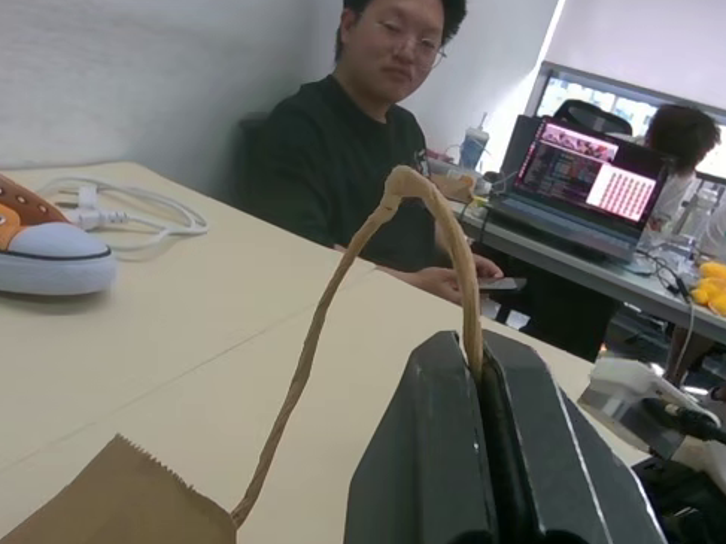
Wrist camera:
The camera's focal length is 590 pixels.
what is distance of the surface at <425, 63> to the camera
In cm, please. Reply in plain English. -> The surface at <425, 63> sits 105 cm from the camera.
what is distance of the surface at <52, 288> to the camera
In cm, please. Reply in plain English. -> The surface at <52, 288> sits 45 cm from the camera.
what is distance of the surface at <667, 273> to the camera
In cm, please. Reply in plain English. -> The surface at <667, 273> sits 121 cm from the camera.
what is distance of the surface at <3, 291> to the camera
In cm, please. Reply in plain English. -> The surface at <3, 291> sits 45 cm from the camera.
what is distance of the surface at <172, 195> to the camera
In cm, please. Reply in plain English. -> The surface at <172, 195> sits 77 cm from the camera.
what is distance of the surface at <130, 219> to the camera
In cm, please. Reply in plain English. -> The surface at <130, 219> sits 66 cm from the camera.
